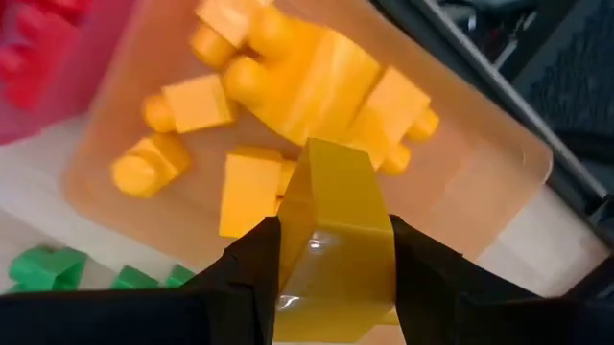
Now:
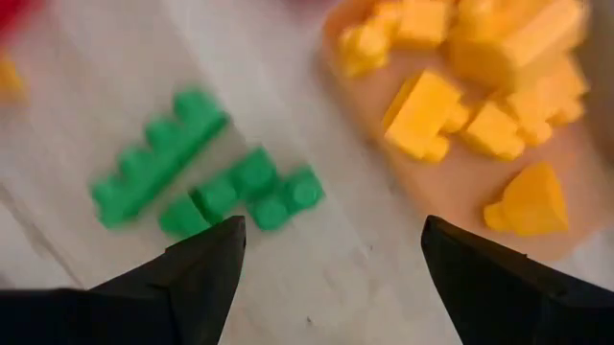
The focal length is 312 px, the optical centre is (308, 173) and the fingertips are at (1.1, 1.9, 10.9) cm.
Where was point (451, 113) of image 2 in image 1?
[279, 182]
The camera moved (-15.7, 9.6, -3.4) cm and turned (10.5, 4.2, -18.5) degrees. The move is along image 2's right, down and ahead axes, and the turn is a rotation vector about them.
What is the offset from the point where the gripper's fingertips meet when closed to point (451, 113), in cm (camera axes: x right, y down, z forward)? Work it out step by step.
Same point in image 1: (279, 182)
Lens distortion: small
Without the rotation = (279, 182) rotated by (-10.5, -4.2, 18.5) degrees = (245, 226)
Shift in x = 245 - 451 = -206 px
Pixels from centre = 245 - 308 = -63 px
Depth = (focal length × move right - pixels from centre × move ahead) / shift = (312 × (-15.7) - (-63) × (-3.4)) / (-206) = (-4898.4 - 214.2) / (-206) = -5112.6 / (-206) = 24.8 cm
Right of the camera = (x - centre x) × depth / focal length = (451 - 308) × 24.8 / 312 = 11.4 cm
Down from the camera = (y - centre y) × depth / focal length = (113 - 173) × 24.8 / 312 = -4.8 cm
From the fingertips = (right, down, depth) - fingertips = (11.4, -4.8, 24.8) - (1.1, 1.9, 10.9) = (10.3, -6.7, 13.9) cm
Between the fingers? no
